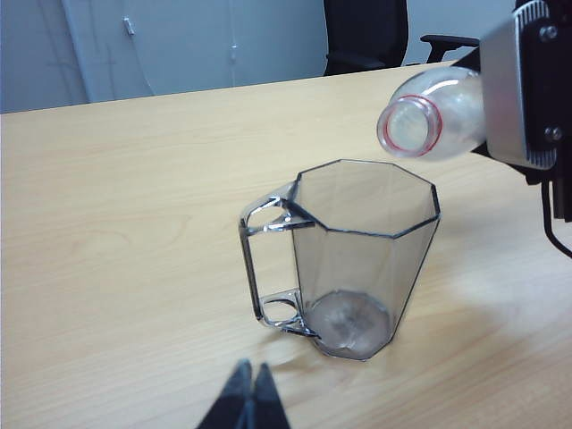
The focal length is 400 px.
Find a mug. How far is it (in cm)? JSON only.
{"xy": [360, 219], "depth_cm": 25.6}
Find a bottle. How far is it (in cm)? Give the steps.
Location: (432, 121)
Endpoints: (379, 118), (483, 110)
Size in pixels = √((483 - 379)² + (118 - 110)²) = 104 px
Real size ≈ 5.7 cm
Distance = focal length × real size / size in pixels = 400 × 5.7 / 104 = 21.9 cm
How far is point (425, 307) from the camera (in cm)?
28.9
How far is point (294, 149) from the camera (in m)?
0.506
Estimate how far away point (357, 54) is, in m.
1.553
